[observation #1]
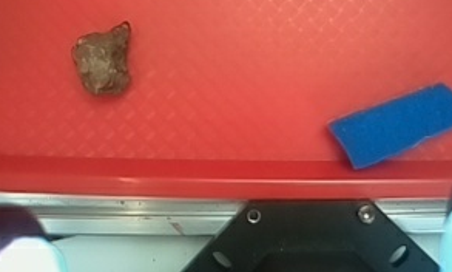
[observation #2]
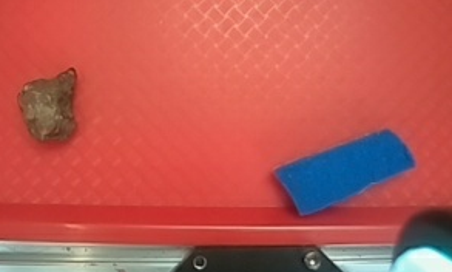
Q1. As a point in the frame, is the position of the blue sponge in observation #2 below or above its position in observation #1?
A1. Below.

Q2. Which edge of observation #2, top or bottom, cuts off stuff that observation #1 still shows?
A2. Bottom.

